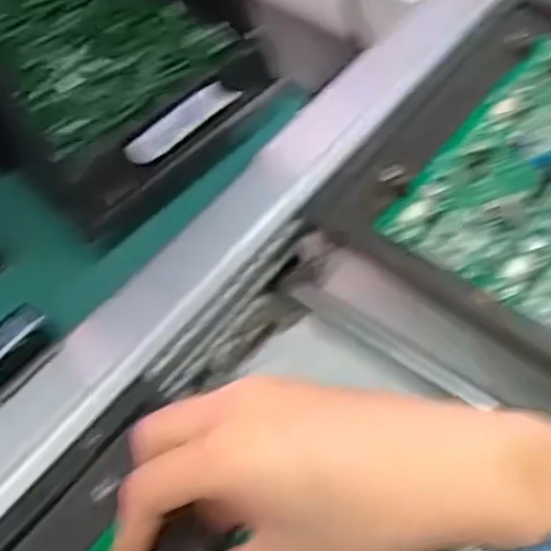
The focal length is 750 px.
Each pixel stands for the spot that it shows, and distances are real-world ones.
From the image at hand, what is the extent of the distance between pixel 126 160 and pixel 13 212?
3.49 inches

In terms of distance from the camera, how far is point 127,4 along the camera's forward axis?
47.7 centimetres

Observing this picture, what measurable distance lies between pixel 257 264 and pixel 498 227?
0.146 meters

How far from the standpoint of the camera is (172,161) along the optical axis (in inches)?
16.97

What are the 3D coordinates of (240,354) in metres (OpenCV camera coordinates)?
(-0.023, 0.054, 0.516)

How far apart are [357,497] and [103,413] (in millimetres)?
178

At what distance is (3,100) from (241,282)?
17.2cm

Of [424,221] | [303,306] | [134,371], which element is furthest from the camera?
[303,306]

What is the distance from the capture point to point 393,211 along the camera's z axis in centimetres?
45.1

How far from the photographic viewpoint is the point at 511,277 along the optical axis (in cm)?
41.8

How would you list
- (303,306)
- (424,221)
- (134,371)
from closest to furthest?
1. (134,371)
2. (424,221)
3. (303,306)

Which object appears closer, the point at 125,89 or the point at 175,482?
the point at 175,482

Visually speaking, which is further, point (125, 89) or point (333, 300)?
point (333, 300)

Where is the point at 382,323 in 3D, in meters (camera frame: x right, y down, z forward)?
(0.073, 0.033, 0.499)

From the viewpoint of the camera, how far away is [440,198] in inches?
17.84

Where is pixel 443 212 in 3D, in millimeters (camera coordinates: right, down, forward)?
(103, -39, 450)

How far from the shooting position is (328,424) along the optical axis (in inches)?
10.20

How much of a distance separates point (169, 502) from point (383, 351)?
9.71 inches

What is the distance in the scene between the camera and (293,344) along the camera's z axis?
52.0 centimetres

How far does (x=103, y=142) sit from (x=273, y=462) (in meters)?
0.214

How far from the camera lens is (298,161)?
1.561ft

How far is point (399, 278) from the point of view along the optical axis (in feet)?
1.440
